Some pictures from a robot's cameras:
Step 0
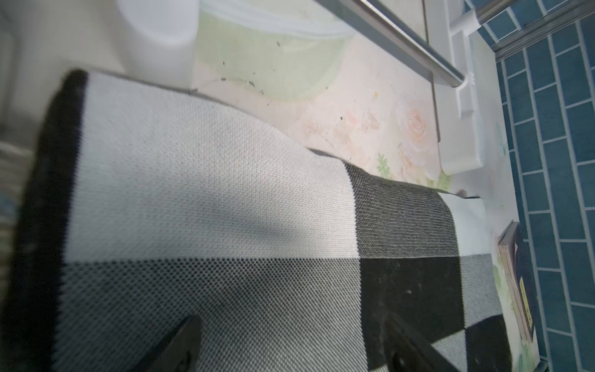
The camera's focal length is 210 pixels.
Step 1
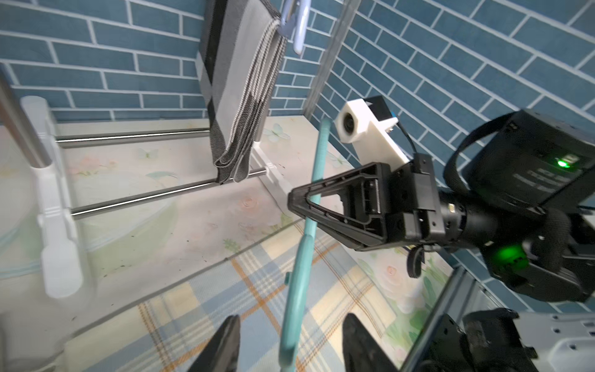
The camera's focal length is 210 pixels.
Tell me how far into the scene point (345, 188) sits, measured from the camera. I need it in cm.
18.3
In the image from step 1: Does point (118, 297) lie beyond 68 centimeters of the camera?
No.
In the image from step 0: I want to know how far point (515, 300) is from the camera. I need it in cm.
40.2
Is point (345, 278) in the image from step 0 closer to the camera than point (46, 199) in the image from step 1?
Yes.
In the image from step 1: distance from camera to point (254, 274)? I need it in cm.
34.5
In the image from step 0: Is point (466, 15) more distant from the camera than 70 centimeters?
No.
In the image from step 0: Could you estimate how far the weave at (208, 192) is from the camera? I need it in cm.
10.6
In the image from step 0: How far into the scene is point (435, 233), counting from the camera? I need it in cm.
22.4
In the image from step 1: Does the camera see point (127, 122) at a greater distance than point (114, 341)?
Yes.
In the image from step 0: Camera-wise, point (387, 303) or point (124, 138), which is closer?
point (124, 138)
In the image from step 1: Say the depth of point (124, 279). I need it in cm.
29.4
